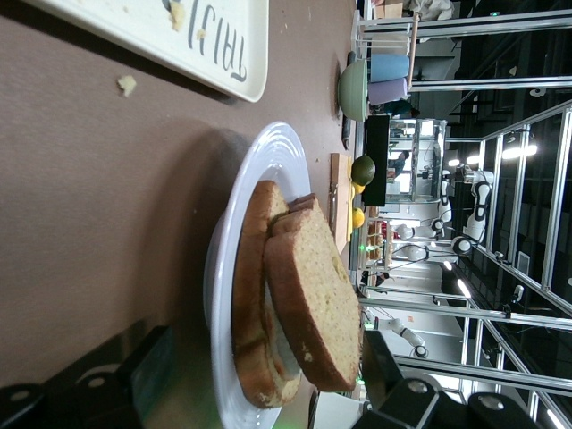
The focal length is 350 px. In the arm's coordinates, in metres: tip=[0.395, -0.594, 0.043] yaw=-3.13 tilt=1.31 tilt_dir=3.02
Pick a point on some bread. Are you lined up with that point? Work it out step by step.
Bread: pixel (315, 299)
Spot straight below the gripper: (227, 343)
Offset right in the image ~ 0.041 m
Offset up in the image ~ 0.009 m
Image right, in the arm's axes = (cos(yaw), sin(yaw)) = (cos(-3.13), sin(-3.13)) = (-1.000, -0.012)
Image up, in the arm's axes = (-sin(yaw), cos(yaw)) = (0.012, -1.000)
Move = offset right * image right + offset up * image up = 0.041 * (-1.000, -0.012) + 0.009 * (0.012, -1.000) = (-0.041, -0.009) m
New position = tip + move = (0.395, -0.594) + (-0.041, -0.009) = (0.354, -0.603) m
Length of the move = sqrt((-0.041)**2 + (-0.009)**2) = 0.042 m
Lined up (within 0.02 m)? 0.042 >= 0.02, so no
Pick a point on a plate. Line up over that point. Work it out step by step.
Plate: pixel (274, 158)
Spot straight below the gripper: (227, 343)
Offset right in the image ~ 0.092 m
Offset up in the image ~ 0.085 m
Image right, in the arm's axes = (cos(yaw), sin(yaw)) = (cos(-3.13), sin(-3.13)) = (-1.000, -0.012)
Image up, in the arm's axes = (-sin(yaw), cos(yaw)) = (0.012, -1.000)
Move = offset right * image right + offset up * image up = 0.092 * (-1.000, -0.012) + 0.085 * (0.012, -1.000) = (-0.091, -0.086) m
New position = tip + move = (0.395, -0.594) + (-0.091, -0.086) = (0.304, -0.680) m
Length of the move = sqrt((-0.091)**2 + (-0.086)**2) = 0.125 m
Lined up before the move (within 0.02 m)? 0.125 >= 0.02, so no
